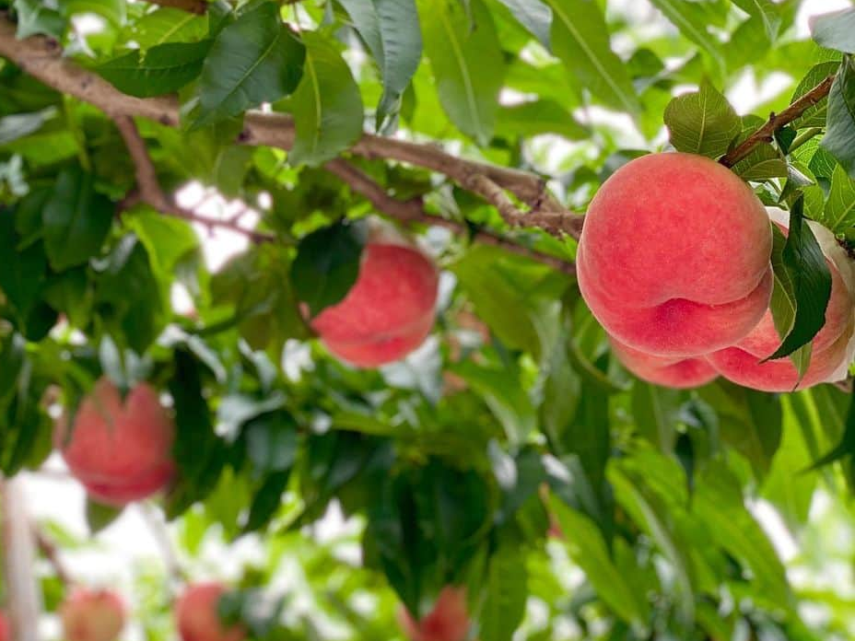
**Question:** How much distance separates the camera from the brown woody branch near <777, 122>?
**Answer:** around 840mm

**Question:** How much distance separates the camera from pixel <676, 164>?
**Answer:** around 831mm

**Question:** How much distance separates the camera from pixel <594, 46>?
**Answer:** around 1123mm

